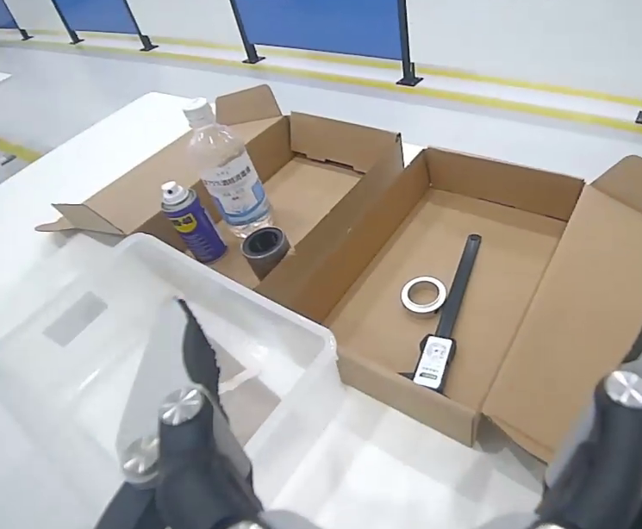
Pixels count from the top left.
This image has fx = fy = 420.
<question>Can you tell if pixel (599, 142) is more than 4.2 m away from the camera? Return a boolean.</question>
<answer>False</answer>
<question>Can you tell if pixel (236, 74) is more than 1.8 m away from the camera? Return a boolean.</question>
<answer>True</answer>
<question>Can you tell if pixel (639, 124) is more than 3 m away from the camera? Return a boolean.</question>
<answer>False</answer>
